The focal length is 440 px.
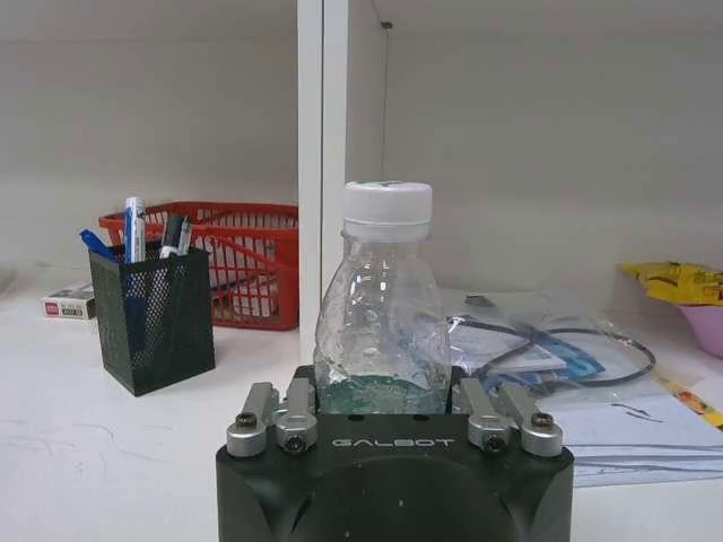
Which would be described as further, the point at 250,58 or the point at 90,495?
the point at 250,58

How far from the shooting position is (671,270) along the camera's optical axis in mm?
465

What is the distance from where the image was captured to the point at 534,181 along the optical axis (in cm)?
54.1

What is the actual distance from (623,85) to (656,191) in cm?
13.0

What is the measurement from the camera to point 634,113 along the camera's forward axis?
501 mm

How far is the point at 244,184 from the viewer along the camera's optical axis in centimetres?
60.3

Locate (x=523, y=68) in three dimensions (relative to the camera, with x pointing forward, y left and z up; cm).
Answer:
(50.8, -19.2, 23.9)

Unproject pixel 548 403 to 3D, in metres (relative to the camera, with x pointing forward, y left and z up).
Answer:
(0.335, -0.145, -0.098)

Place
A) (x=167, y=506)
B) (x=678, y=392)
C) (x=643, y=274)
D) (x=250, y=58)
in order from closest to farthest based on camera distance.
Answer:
(x=167, y=506) → (x=678, y=392) → (x=643, y=274) → (x=250, y=58)

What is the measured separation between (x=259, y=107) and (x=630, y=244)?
49.7cm

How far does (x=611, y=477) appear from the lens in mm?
272

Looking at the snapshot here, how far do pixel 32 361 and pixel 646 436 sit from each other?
0.51 metres

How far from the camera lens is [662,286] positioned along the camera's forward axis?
1.487 feet

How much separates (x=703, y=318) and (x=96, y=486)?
1.742ft

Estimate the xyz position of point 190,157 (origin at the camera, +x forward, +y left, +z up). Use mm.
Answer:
(605, 228, 162)

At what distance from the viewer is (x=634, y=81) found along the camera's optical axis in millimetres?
492

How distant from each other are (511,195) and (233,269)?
34.6cm

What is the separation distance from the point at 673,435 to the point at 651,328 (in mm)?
246

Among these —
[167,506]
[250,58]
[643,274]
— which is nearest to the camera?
[167,506]

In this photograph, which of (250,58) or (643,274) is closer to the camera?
(643,274)

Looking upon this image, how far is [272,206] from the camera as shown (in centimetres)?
59.5

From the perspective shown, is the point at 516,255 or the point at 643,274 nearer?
the point at 643,274

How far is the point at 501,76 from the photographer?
1.689ft
